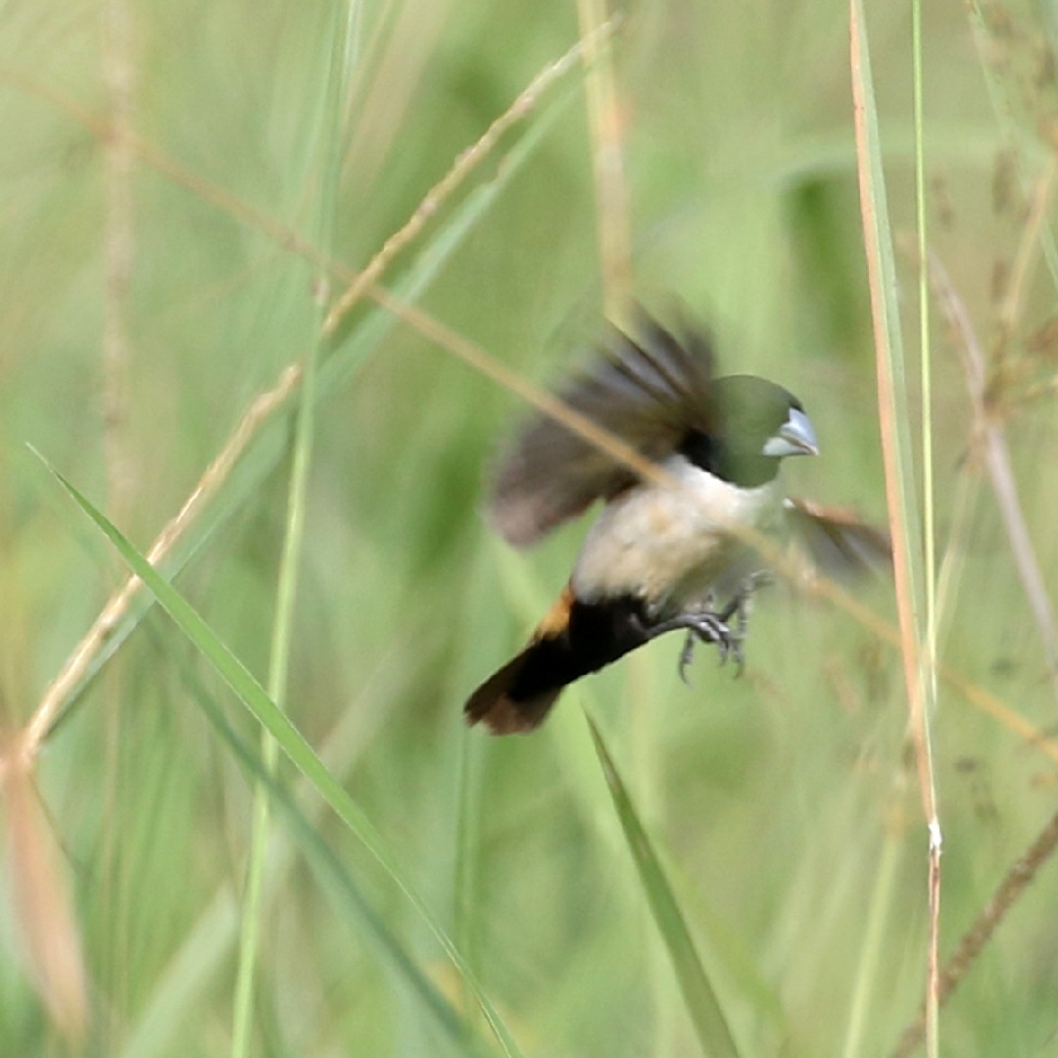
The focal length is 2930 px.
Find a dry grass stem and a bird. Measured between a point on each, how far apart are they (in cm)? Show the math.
Dry grass stem: pixel (639, 463), depth ≈ 52.0 cm
Bird: pixel (654, 512), depth ≈ 64.0 cm
Offset across the image ≈ 0.9 cm
Depth offset = 64.0 - 52.0 = 12.0 cm
Distance = √(offset across the image² + depth offset²) = √(0.9² + 12.0²) = 12.0 cm
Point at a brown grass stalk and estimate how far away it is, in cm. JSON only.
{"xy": [1024, 545], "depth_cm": 64.3}
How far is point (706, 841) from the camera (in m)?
0.771
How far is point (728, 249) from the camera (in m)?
0.849
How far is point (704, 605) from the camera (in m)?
0.637
